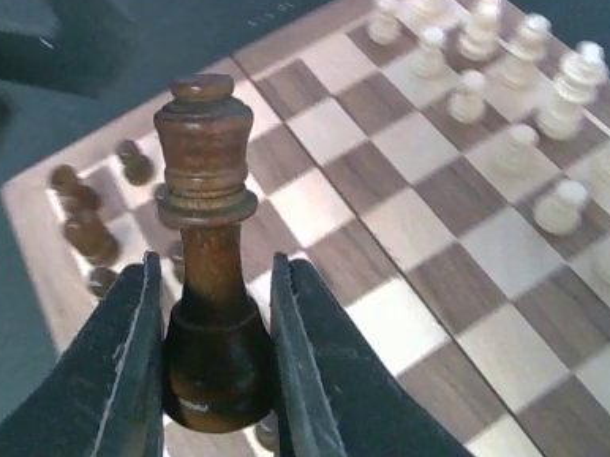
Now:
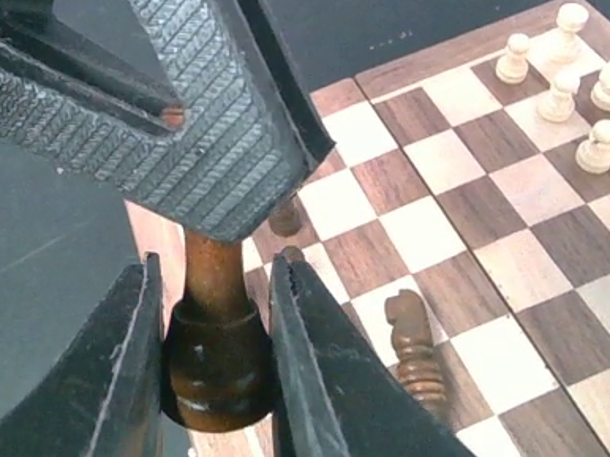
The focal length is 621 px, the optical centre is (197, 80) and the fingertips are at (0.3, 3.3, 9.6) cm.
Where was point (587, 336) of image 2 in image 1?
[470, 284]
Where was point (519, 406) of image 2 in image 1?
[414, 364]
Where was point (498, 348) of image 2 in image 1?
[390, 310]
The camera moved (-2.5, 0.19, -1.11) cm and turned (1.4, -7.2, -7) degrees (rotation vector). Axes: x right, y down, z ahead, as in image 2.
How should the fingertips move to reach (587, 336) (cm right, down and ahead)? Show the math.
Same point in image 1: (470, 284)
Lens distortion: small
With the camera's turn undone = (470, 284) rotated by (-1.4, 7.2, 7) degrees = (541, 354)
Shift in x = 541 - 587 = -46 px
Pixels from centre = 541 - 197 = 344 px
Depth = (focal length · move right - pixels from centre · move ahead) / shift = (621 · (-2.5) - 344 · (-1.11)) / (-46) = (-1552.5 - (-381.84)) / (-46) = -1170.66 / (-46) = 25.4 cm
Right of the camera ≈ 16.2 cm
Down from the camera ≈ 10.6 cm
Offset = (right, down, depth) - fingertips = (16.2, 10.6, 25.4) - (0.3, 3.3, 9.6) = (15.9, 7.3, 15.8) cm
Is that point where the fingertips would close? no
